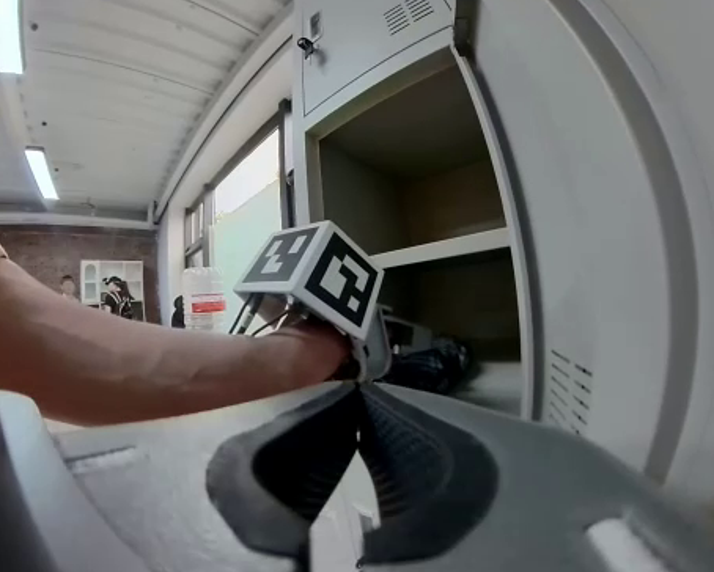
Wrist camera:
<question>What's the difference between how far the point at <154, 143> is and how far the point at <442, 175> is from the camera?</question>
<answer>About 1363 millimetres.</answer>
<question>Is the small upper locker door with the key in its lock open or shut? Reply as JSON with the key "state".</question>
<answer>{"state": "shut"}</answer>
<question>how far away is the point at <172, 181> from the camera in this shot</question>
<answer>2527 millimetres.</answer>
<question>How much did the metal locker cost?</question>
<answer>Can't tell from the photo.</answer>
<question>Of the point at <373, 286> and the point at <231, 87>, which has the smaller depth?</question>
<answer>The nearer one is the point at <373, 286>.</answer>
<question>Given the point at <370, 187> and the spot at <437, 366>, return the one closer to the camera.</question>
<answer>Looks like the spot at <437, 366>.</answer>
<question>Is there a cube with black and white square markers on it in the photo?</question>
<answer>Yes, there is a white cube with black and white markers near the person's hand.</answer>
